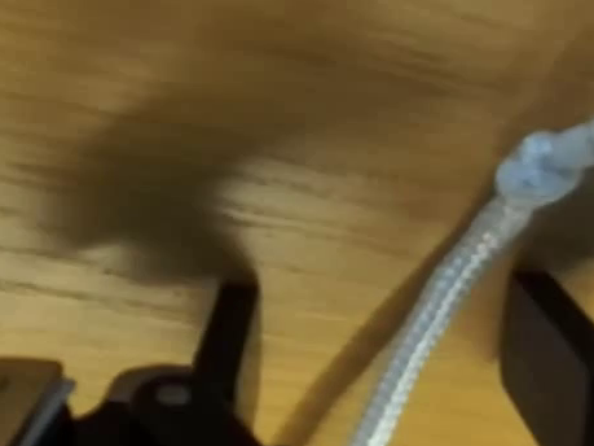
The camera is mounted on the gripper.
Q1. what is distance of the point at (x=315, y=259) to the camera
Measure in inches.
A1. 6.4 inches.

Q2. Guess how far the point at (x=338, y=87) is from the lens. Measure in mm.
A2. 149 millimetres.

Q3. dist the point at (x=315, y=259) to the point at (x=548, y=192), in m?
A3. 0.039 metres.

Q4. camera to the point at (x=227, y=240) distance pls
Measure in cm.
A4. 16.0 centimetres.

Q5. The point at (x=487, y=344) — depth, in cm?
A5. 17.6 centimetres.

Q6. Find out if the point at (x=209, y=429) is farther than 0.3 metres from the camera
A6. No.

